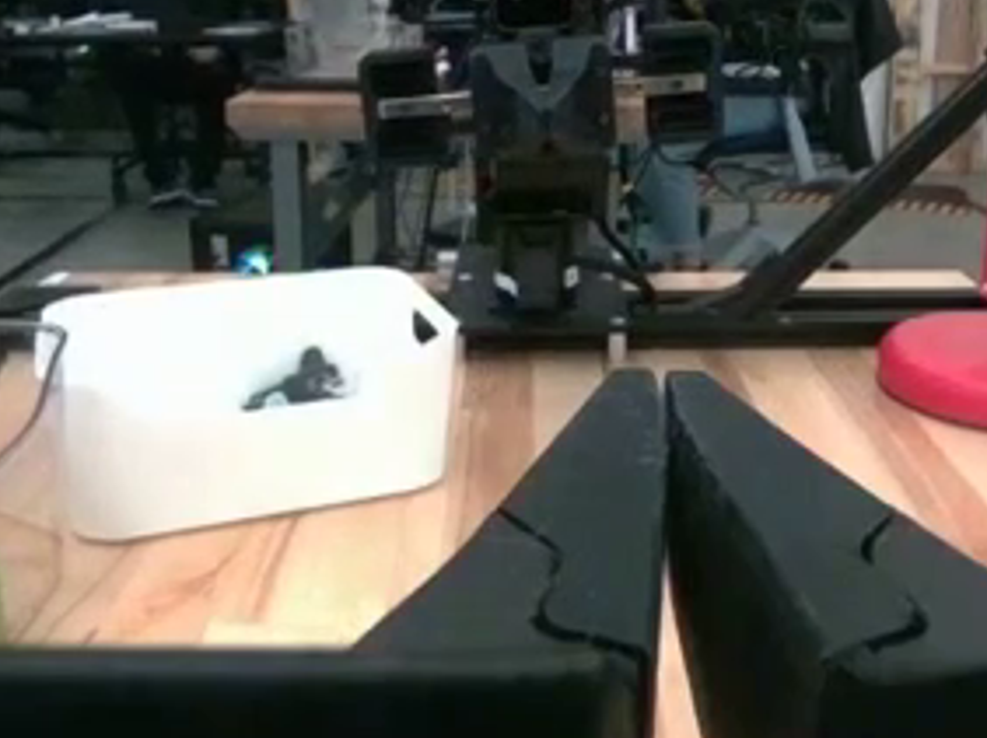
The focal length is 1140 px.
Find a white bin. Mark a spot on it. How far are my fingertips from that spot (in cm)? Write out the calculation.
Where the fingertips would meet: pixel (665, 419), depth ≈ 11.0 cm
White bin: pixel (183, 459), depth ≈ 51.3 cm
Ahead = object depth − fingertip depth = 51.3 − 11.0 = 40.3 cm
Right of the fingertips ≈ -18.1 cm
Down from the fingertips ≈ 8.9 cm
Straight-line distance = √(ahead² + right² + down²) = √(40.3² + (-18.1)² + 8.9²) = 45.1 cm
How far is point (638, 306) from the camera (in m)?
0.81
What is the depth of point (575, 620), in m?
0.06
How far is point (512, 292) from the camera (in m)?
0.76
